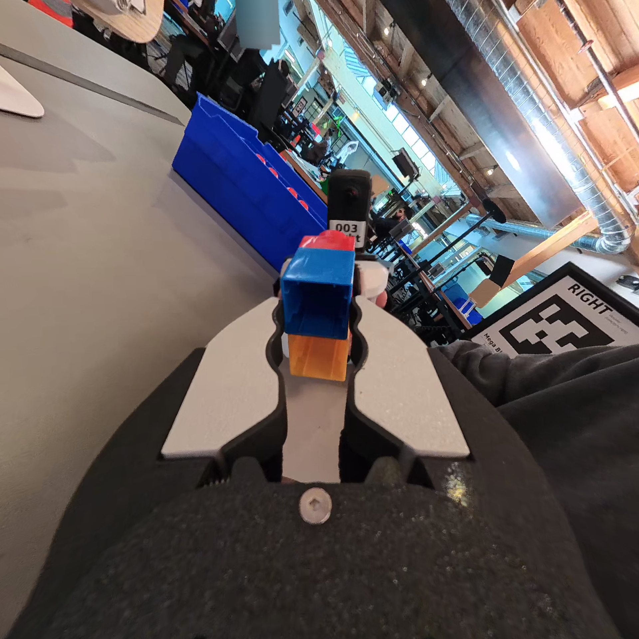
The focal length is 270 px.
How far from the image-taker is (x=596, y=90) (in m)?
2.80

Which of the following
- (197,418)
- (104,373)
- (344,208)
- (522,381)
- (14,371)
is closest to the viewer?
(197,418)

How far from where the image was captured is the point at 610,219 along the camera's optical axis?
3.08m

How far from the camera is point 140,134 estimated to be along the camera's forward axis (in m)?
0.39

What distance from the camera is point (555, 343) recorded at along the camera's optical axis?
62.0cm

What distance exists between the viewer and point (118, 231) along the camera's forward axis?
0.784 ft

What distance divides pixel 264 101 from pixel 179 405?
2436 mm

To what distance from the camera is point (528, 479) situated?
0.185 ft

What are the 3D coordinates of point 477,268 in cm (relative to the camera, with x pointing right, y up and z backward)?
(173.2, 56.2, -294.7)

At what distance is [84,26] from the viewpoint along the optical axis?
81.74 inches

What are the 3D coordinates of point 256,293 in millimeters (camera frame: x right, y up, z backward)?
(-81, 34, -347)

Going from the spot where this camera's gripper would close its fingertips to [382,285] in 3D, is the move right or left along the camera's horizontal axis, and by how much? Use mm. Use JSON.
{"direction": "right", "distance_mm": 46}

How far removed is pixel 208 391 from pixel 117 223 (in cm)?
25.3

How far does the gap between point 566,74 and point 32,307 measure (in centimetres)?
485.3

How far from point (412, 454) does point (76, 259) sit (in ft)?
0.81

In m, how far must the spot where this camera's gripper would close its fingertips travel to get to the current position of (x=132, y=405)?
0.13

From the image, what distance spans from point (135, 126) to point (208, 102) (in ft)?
0.42

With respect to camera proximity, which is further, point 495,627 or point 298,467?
point 298,467

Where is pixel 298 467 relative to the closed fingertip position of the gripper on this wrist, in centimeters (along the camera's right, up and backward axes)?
(-1.7, -13.1, -7.7)

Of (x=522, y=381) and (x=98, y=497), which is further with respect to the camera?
(x=522, y=381)

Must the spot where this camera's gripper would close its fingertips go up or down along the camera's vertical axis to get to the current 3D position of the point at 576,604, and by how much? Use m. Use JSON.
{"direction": "down", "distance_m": 0.053}

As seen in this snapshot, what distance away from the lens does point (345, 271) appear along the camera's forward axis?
12.7 cm

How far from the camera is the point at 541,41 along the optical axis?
290.2cm

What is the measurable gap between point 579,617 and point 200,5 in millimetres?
4647

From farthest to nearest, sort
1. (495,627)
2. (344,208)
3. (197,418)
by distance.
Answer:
(344,208) → (197,418) → (495,627)

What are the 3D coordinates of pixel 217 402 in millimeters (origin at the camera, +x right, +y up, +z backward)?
(-28, -23, -73)
